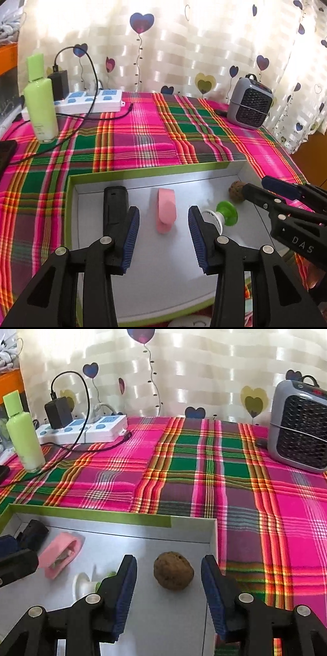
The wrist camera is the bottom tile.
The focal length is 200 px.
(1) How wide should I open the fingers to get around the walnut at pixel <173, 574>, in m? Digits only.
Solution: 0.032
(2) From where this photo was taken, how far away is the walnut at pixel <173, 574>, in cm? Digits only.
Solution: 13.9
